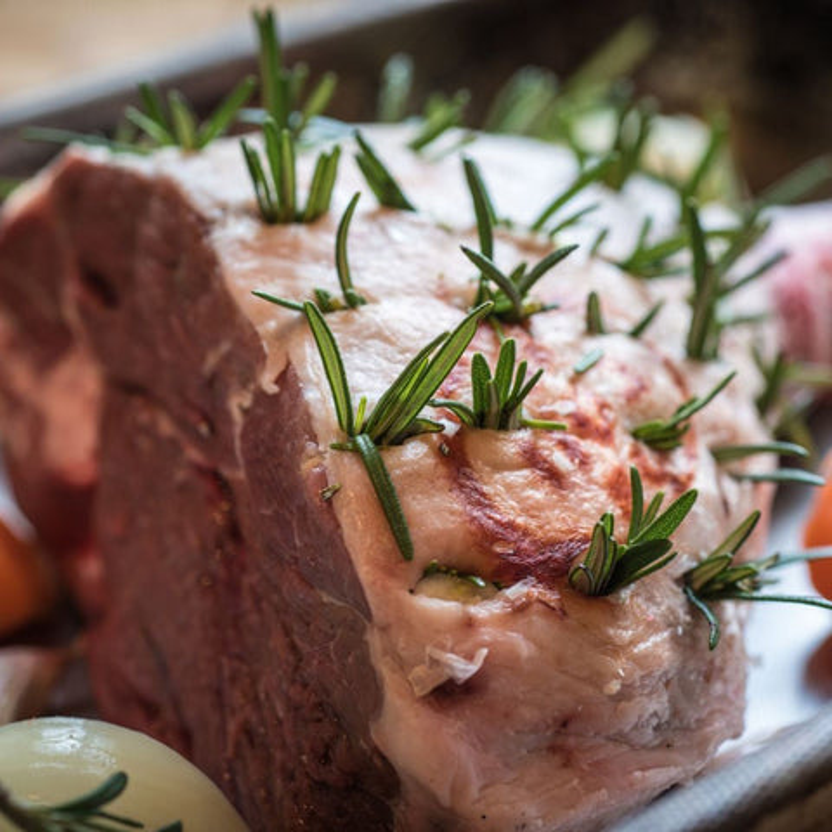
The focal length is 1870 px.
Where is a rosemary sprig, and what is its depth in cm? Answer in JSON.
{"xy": [390, 406], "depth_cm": 30.7}
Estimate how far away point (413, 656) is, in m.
0.30
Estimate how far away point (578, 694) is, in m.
0.31
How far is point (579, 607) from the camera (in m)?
0.31
